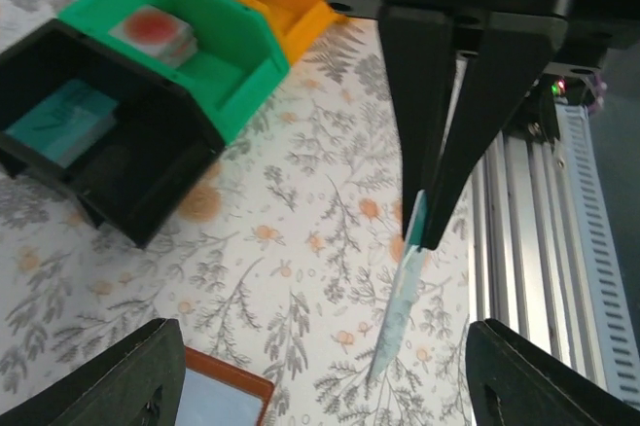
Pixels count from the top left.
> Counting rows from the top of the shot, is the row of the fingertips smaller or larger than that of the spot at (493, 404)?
The row number is smaller for the fingertips.
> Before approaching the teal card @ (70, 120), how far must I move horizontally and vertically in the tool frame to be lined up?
Shift 234 mm left and 31 mm down.
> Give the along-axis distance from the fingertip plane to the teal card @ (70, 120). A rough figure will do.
299 mm from the fingertips.
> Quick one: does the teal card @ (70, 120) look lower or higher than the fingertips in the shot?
In the shot, the teal card @ (70, 120) appears higher than the fingertips.
